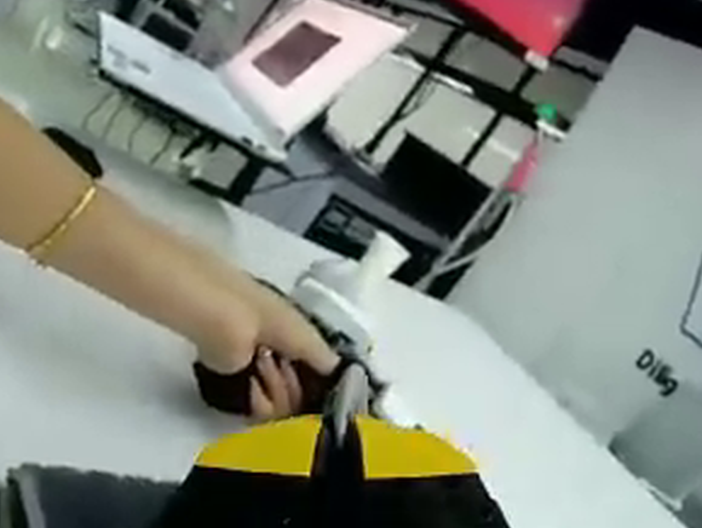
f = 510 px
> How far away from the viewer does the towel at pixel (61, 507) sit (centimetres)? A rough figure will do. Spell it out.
Eighteen centimetres.
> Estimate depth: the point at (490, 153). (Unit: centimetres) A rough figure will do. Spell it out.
Four hundred thirty-eight centimetres.
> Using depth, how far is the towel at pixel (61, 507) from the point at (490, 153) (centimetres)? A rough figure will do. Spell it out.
Four hundred fifty-four centimetres.
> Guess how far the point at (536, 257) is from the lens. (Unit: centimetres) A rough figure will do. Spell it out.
Three hundred fifteen centimetres.
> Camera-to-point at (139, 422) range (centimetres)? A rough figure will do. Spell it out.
Twenty-nine centimetres.
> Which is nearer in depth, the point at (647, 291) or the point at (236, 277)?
The point at (236, 277).
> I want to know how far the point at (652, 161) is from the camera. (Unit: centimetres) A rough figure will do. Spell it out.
Two hundred eighty centimetres.
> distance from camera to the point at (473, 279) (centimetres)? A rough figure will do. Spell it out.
Three hundred thirty-six centimetres.
